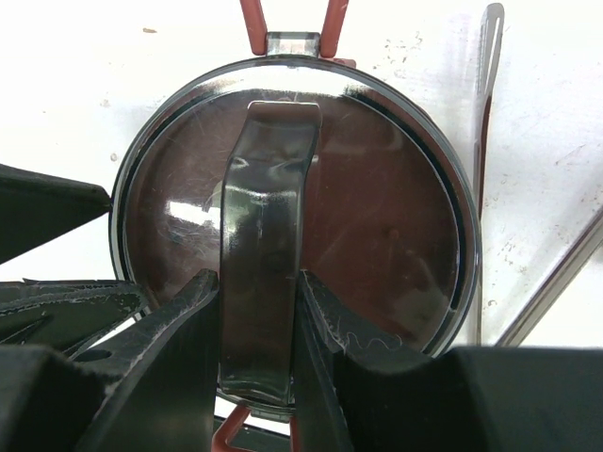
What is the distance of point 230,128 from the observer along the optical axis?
5.72 inches

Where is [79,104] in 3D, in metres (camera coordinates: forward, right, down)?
(0.338, -0.193, -0.106)

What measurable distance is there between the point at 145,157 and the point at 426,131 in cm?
9.9

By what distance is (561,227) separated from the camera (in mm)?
317

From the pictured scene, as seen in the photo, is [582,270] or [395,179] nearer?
[395,179]

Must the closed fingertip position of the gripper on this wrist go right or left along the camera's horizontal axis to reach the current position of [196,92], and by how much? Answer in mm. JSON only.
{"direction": "left", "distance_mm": 20}

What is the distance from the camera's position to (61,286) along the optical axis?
0.127 metres

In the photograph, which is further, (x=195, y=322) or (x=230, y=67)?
(x=230, y=67)

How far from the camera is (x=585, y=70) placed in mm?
289

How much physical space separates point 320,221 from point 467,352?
4.67 inches

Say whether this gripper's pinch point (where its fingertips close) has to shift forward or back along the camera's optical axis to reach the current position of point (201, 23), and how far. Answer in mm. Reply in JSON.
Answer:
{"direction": "forward", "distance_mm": 161}

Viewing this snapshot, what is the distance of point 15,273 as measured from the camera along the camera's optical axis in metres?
0.393

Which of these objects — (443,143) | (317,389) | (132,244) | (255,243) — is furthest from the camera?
(132,244)

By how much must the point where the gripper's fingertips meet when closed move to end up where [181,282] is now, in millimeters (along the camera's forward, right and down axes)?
(19, -33, 6)

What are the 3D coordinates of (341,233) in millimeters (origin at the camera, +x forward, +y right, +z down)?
(154, 15, 3)

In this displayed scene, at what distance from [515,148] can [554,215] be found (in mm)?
58

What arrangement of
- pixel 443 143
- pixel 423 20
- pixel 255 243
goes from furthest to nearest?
pixel 423 20, pixel 443 143, pixel 255 243

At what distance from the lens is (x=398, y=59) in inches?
11.82

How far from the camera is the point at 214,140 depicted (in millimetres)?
148

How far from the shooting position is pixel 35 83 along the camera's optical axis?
33.8 centimetres

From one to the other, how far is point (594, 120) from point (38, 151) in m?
0.445

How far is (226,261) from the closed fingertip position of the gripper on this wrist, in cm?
3.2

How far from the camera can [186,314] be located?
9.3cm

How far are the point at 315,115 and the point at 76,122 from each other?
29.6 centimetres

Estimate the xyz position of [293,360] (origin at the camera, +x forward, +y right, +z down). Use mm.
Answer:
(126, -3, 41)

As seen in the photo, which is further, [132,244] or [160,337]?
[132,244]

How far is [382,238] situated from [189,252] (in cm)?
7.6
